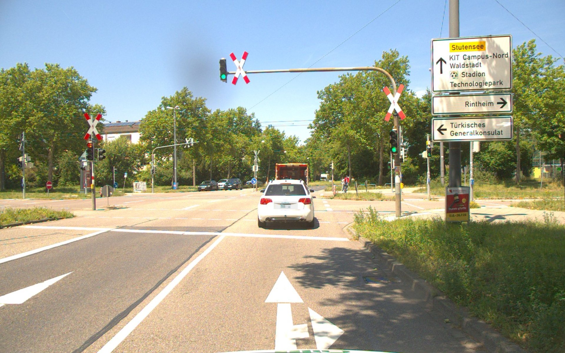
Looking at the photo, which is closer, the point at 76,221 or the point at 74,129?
the point at 76,221

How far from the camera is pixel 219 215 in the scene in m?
19.0

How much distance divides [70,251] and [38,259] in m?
1.09

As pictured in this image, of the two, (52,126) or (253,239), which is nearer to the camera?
(253,239)

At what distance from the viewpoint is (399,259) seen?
8.33 meters

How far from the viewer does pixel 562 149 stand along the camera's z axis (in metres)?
54.1

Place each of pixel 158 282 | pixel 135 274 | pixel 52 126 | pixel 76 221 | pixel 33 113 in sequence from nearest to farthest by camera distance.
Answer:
pixel 158 282, pixel 135 274, pixel 76 221, pixel 33 113, pixel 52 126

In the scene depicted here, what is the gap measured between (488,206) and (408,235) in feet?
41.0

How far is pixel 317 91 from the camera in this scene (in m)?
65.4

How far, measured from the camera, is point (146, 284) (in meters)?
6.83

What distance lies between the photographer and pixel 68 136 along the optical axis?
210 feet

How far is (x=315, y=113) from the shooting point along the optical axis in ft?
213

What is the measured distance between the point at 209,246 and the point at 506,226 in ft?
26.3

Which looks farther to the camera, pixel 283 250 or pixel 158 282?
pixel 283 250

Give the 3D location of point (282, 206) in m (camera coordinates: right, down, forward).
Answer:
(-0.14, 0.91, 13.67)

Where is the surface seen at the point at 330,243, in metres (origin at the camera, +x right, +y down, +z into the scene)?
(1.02, 1.56, 11.13)

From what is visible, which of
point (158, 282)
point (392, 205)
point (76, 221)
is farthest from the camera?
point (392, 205)

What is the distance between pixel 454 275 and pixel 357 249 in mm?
4620

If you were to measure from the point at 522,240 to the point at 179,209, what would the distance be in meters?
15.7

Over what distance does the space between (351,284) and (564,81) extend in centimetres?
4877

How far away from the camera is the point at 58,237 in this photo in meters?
12.4

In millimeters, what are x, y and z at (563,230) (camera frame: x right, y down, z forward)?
(6882, 1354, 11842)

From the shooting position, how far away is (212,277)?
7365 millimetres
